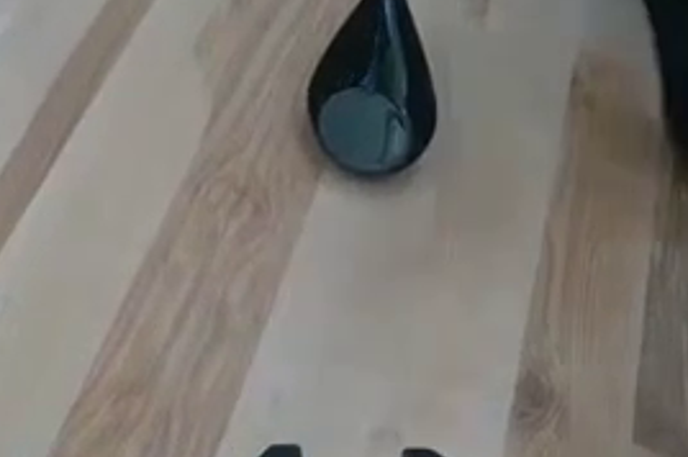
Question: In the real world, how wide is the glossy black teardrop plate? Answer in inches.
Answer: Approximately 1.8in.

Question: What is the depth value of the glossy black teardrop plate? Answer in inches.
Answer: Approximately 12.6in.

